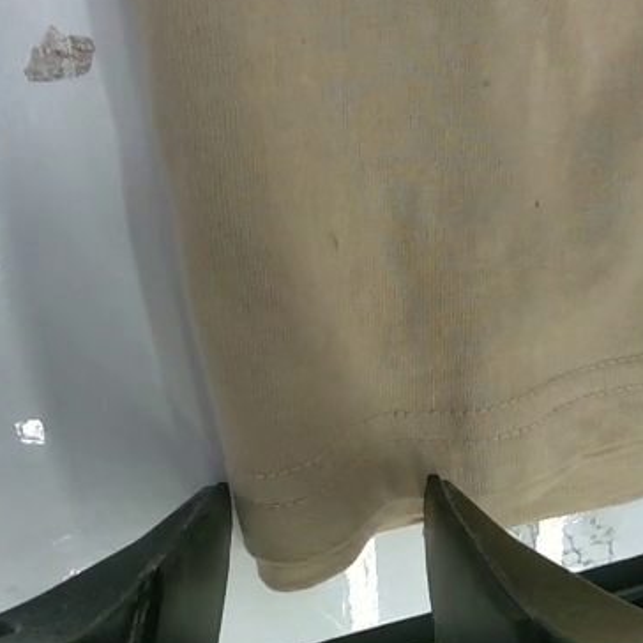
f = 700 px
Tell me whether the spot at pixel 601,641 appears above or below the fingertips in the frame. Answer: below
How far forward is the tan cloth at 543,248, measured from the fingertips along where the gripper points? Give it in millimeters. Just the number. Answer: 31
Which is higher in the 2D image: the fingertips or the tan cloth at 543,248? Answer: the tan cloth at 543,248
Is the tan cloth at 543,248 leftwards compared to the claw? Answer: nope
